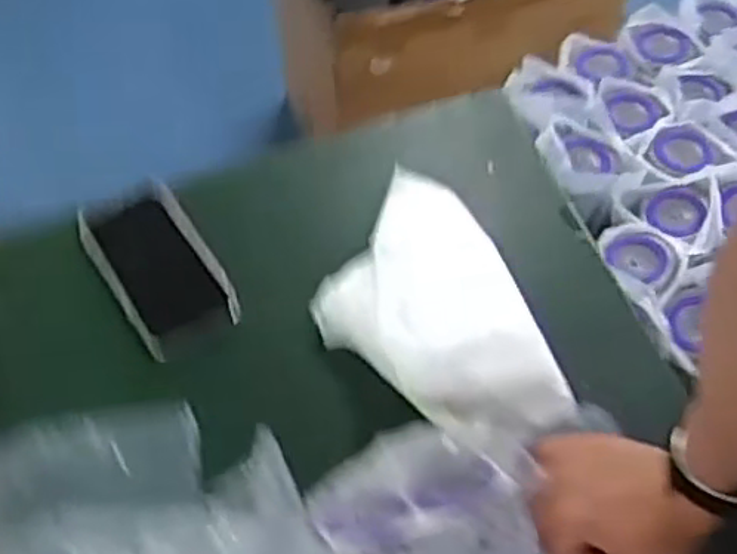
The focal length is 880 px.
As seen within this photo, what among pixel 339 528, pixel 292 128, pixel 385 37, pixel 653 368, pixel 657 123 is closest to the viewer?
pixel 339 528

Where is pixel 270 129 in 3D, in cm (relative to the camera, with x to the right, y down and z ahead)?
(-20.8, -31.2, 187.1)

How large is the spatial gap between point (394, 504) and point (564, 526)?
11.0cm

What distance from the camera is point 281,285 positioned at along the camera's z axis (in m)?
0.738

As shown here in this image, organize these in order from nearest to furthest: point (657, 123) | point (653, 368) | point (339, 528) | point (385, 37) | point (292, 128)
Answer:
point (339, 528)
point (653, 368)
point (657, 123)
point (385, 37)
point (292, 128)

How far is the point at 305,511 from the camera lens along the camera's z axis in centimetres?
57.6

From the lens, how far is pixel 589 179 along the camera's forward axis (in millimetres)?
918

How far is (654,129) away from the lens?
3.210ft

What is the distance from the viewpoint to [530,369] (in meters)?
0.642

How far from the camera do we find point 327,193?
793 millimetres

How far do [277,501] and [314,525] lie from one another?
0.030 metres

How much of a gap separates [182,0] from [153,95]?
0.196 m

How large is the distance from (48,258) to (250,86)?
109.9cm

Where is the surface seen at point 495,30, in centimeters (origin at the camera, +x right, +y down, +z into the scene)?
(19.9, -38.7, 138.1)

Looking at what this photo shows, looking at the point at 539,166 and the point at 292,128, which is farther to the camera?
the point at 292,128

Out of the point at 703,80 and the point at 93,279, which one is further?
the point at 703,80

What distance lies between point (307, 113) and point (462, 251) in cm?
115.6

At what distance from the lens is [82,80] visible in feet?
5.292

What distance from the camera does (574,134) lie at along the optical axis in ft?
3.199

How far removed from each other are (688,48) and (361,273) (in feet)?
1.886

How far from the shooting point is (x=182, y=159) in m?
1.793

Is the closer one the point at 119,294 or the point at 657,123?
the point at 119,294

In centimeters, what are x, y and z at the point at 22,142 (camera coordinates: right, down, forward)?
(-63.0, -24.4, 161.9)
